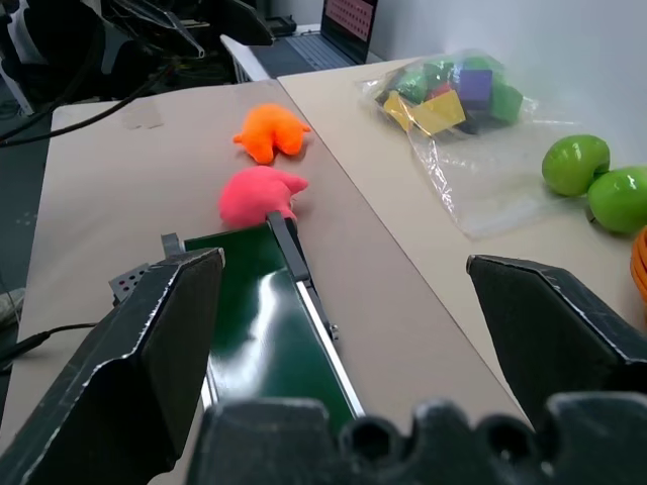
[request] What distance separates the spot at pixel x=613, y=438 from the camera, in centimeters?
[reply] 4.6 centimeters
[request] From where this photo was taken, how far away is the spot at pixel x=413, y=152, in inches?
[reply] 22.6 inches
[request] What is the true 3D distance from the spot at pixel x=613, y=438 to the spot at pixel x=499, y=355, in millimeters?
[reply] 44 millimeters
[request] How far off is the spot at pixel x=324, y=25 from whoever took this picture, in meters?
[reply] 1.214 meters
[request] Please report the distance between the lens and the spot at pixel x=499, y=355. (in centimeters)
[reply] 9.0 centimeters
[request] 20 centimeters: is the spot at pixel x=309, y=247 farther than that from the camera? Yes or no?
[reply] Yes
